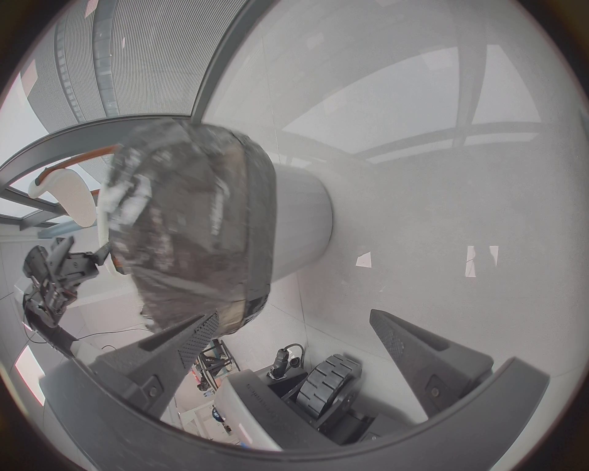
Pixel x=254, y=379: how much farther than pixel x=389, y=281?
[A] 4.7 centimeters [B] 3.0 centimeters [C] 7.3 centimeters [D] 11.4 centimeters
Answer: A
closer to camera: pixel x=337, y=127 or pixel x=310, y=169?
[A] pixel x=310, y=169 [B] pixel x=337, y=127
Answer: B
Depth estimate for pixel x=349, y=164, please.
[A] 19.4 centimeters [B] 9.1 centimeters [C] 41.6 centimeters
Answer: A
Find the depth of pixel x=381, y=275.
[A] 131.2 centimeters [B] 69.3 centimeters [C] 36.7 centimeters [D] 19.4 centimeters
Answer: D
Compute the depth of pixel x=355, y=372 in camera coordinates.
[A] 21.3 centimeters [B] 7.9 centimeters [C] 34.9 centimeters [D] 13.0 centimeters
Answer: A
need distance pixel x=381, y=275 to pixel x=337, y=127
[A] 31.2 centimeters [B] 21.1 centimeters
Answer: B
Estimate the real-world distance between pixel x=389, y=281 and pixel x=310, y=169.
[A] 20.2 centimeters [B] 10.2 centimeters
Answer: A
